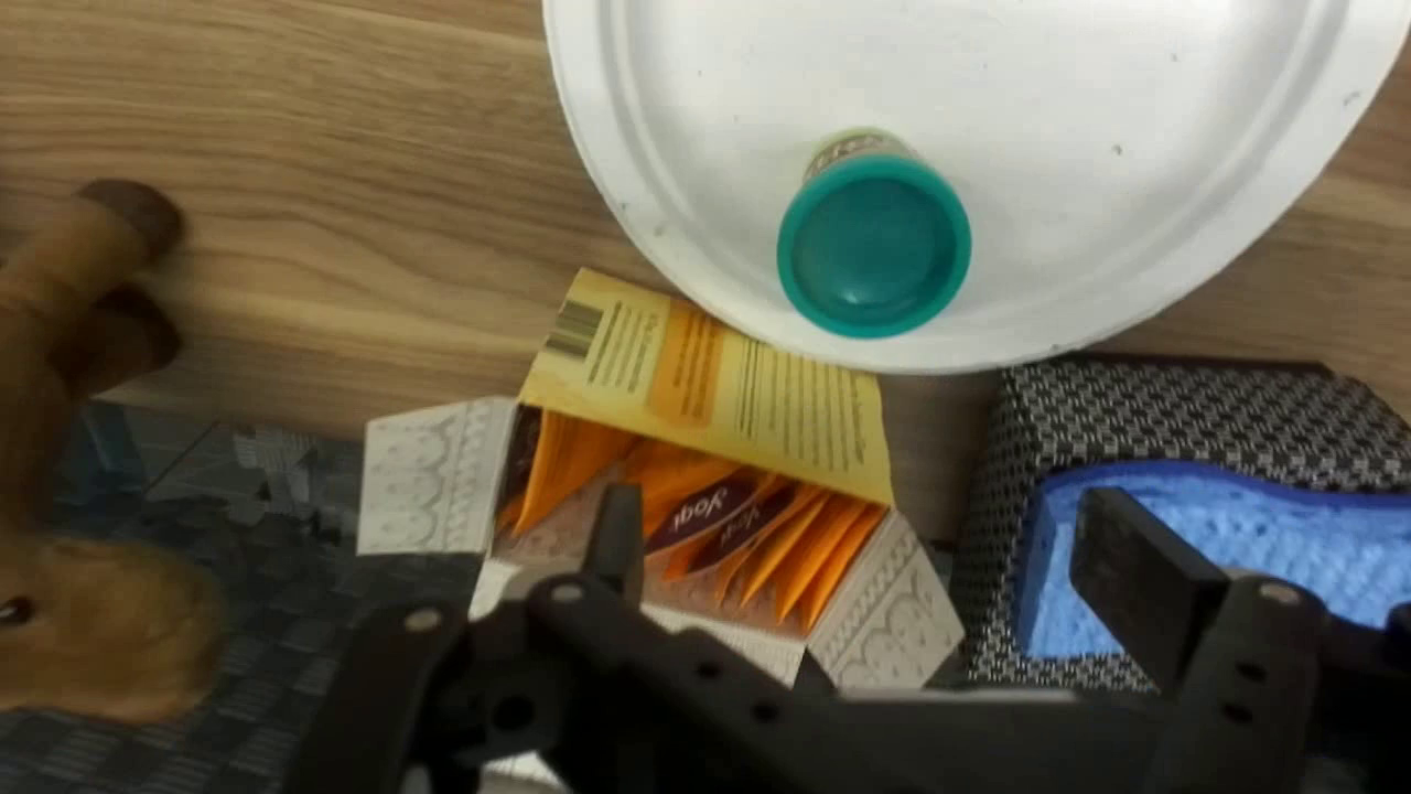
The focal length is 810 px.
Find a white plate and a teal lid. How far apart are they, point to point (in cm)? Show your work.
White plate: at (1129, 125), depth ≈ 23.8 cm
Teal lid: at (874, 233), depth ≈ 21.1 cm
Gap in the image plane ≈ 8.8 cm
Depth gap = 23.8 − 21.1 = 2.7 cm
Total distance = √(gap in the image plane² + depth gap²) = √(8.8² + 2.7²) = 9.2 cm
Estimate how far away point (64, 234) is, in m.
0.257
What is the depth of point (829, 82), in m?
0.239
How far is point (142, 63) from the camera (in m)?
0.257
